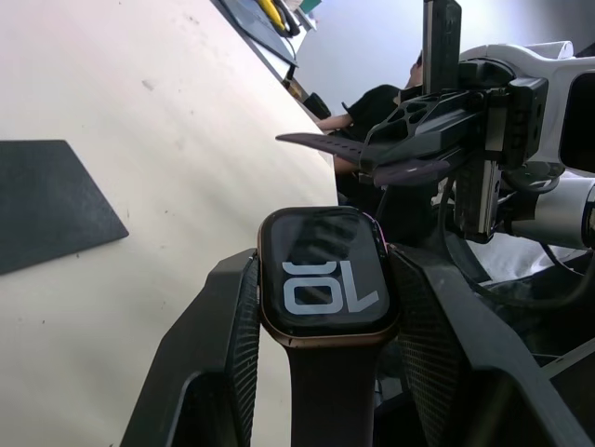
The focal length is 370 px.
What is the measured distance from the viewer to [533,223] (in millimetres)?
327

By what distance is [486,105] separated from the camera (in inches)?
5.57

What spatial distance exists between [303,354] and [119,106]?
0.22 metres

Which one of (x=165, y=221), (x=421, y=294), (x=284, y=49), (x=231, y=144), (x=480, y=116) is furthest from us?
(x=284, y=49)

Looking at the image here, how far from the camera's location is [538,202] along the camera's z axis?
0.32 m

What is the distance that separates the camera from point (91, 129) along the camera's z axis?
0.21 m

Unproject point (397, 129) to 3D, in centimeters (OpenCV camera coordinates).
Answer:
(3.1, -2.9, 11.4)

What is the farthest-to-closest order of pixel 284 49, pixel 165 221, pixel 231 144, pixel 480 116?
pixel 284 49, pixel 231 144, pixel 165 221, pixel 480 116

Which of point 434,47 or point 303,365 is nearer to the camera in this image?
point 303,365

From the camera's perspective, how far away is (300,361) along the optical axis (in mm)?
86

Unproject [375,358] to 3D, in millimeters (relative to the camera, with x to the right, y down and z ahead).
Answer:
(19, 32, 88)

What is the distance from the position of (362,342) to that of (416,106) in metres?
0.08

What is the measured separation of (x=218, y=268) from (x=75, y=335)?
0.09 m

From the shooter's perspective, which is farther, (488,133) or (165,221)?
(165,221)

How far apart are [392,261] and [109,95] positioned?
228mm

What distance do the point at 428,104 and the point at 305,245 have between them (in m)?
0.06

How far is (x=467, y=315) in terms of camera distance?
0.06 metres

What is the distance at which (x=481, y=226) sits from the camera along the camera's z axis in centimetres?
18.1

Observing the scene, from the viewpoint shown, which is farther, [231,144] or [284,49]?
[284,49]

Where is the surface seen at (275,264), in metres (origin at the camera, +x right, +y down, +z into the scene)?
(-0.006, 0.010, 0.092)

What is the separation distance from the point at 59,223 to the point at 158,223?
56mm

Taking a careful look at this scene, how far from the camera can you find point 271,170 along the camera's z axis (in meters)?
0.37

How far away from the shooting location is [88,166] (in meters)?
0.19
